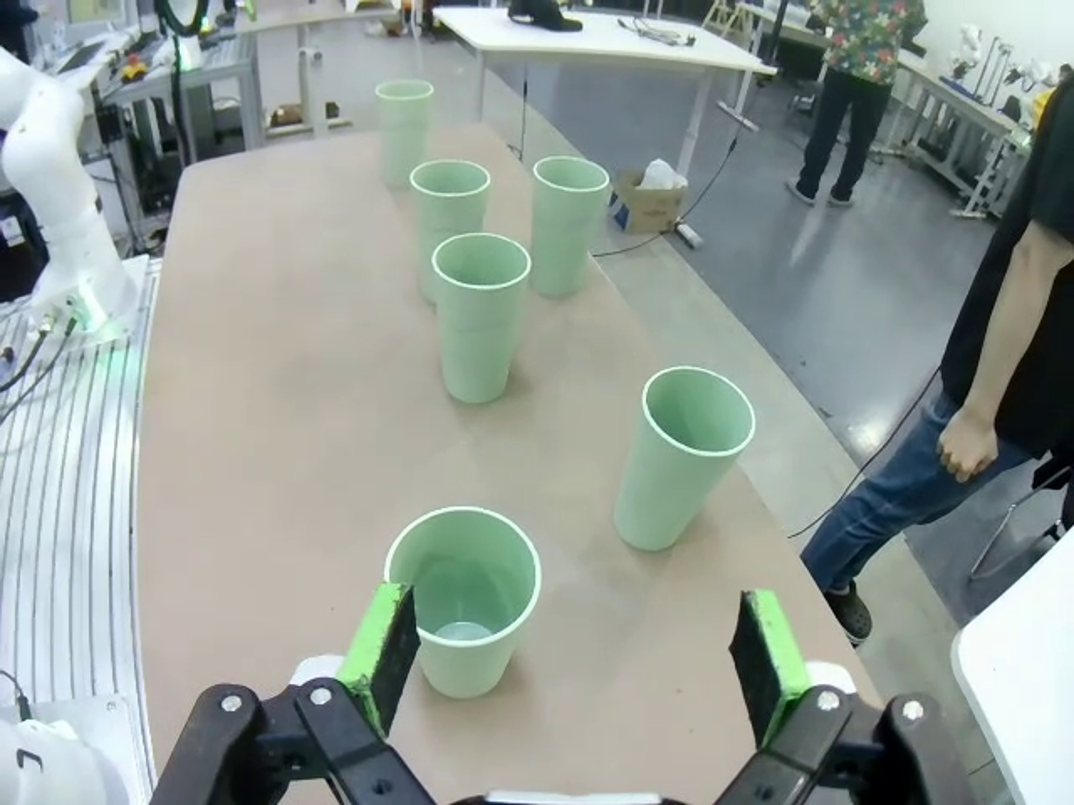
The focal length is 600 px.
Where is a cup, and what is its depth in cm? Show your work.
Position in the image: (695, 423)
Edge pixels: (632, 449), (725, 472)
Apparent span = sqrt((725 - 632)^2 + (472 - 449)^2) = 96 px
Actual span: about 7.3 cm
Distance from the camera = focal length * actual span / apparent span = 600 * 7.3 / 96 = 45.6 cm
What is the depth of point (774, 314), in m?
2.359
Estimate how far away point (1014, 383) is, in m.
0.742
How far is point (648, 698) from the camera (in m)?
0.447
